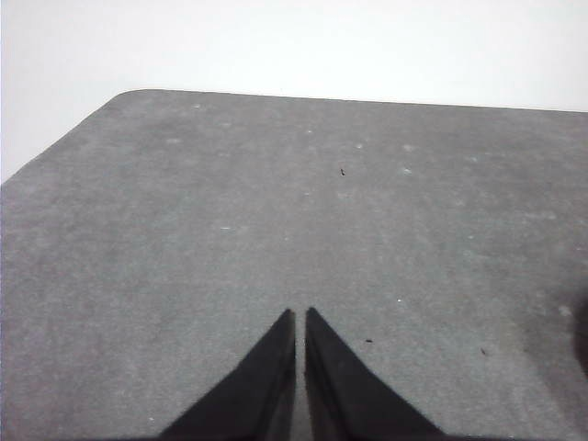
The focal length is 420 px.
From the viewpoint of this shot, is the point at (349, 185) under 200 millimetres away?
Nope.

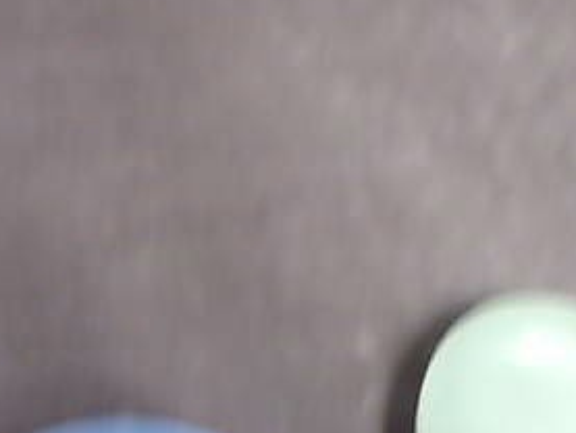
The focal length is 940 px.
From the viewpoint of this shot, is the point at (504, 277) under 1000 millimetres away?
Yep.

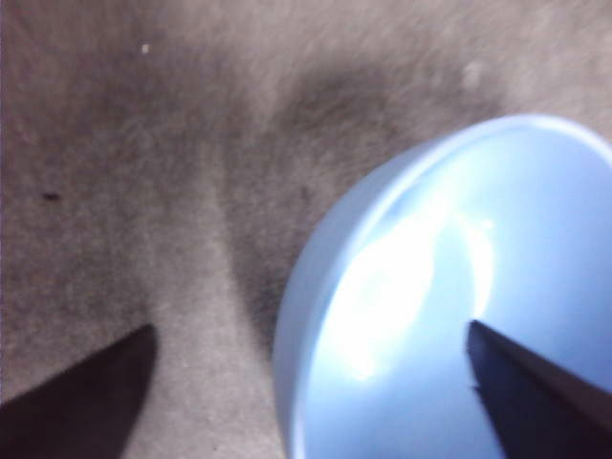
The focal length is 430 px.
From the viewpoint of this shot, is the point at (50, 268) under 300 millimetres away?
Yep.

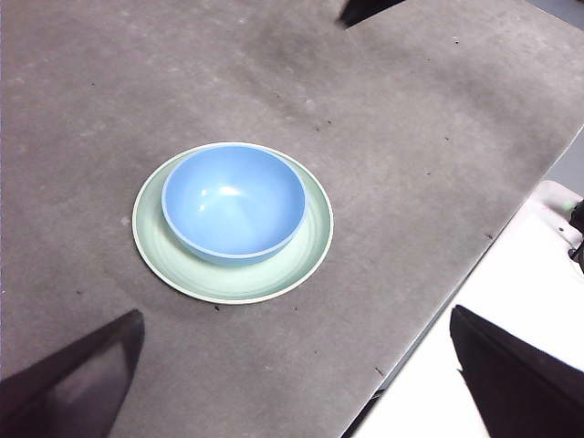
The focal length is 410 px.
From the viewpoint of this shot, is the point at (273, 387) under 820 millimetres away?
Yep.

